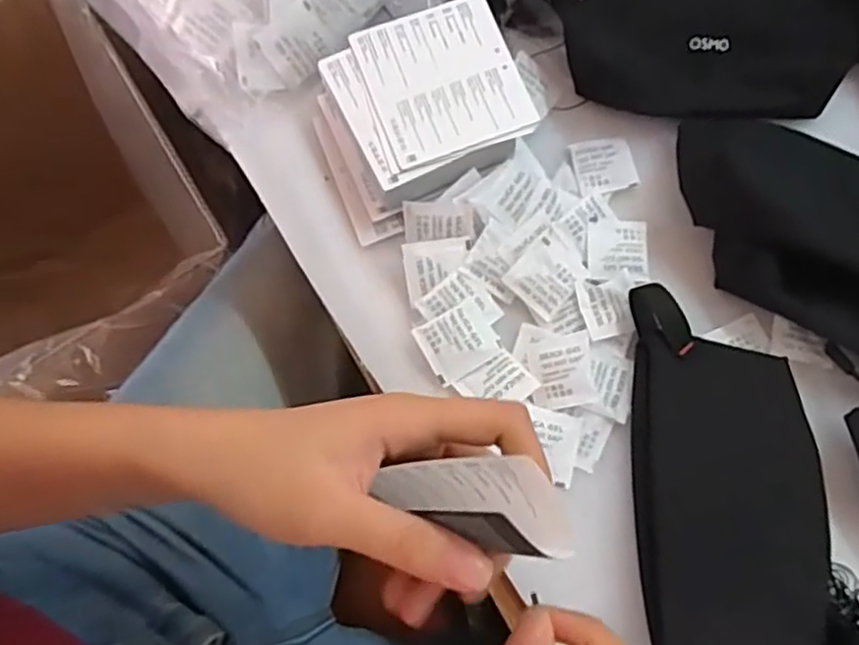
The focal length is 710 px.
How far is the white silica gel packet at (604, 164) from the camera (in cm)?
46.0
